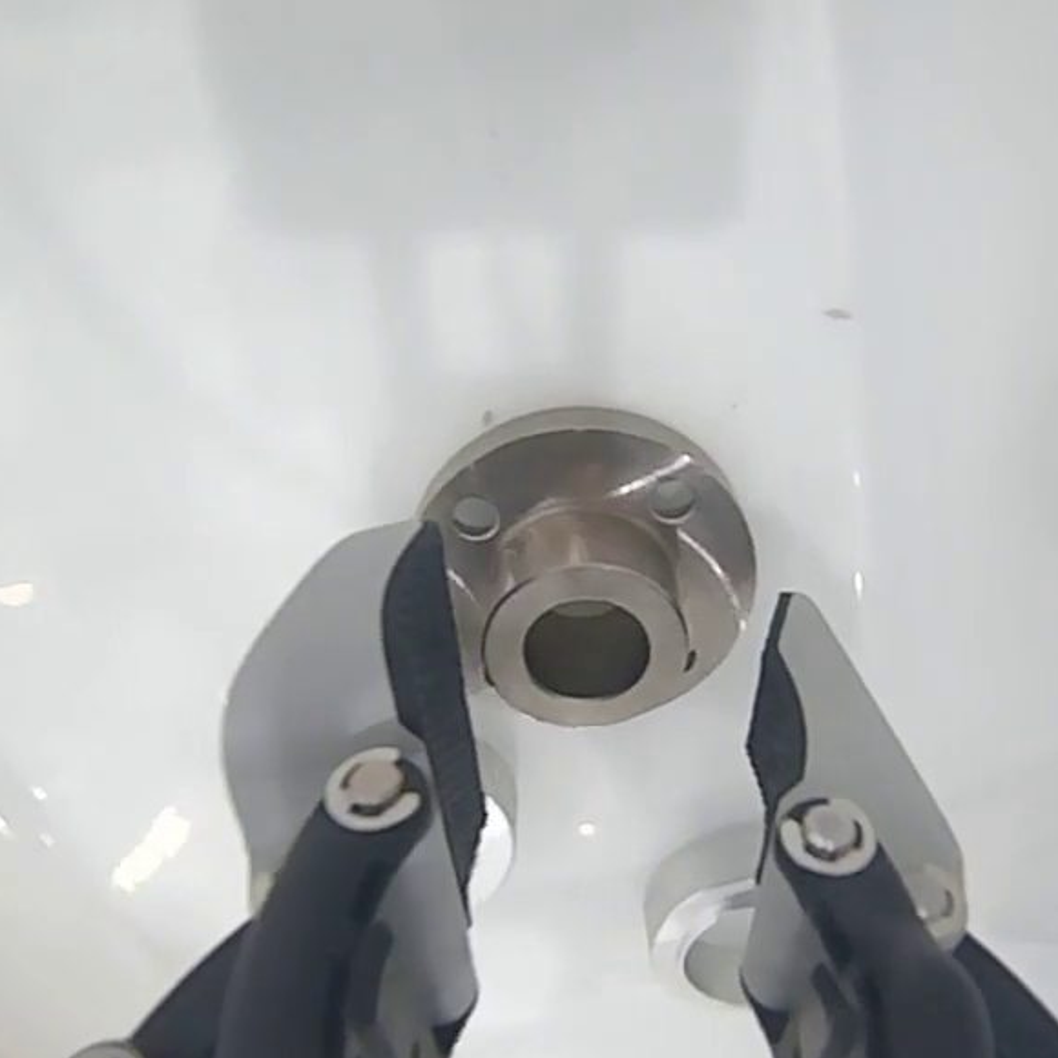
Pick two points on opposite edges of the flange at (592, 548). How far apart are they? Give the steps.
Actual size ~ 4.9 cm
Endpoints: (547, 411), (647, 712)
Size in the image = sqrt((647 - 547)**2 + (712 - 411)**2) = 317 px
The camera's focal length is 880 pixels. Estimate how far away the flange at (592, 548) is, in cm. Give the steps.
Depth = focal length * actual size / size in the image = 880 * 4.9 / 317 = 13.6 cm
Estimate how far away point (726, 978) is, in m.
0.203
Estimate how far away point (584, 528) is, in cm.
12.8
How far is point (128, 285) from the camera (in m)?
0.120
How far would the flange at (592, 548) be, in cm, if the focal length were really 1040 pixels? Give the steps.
Depth = focal length * actual size / size in the image = 1040 * 4.9 / 317 = 16.1 cm
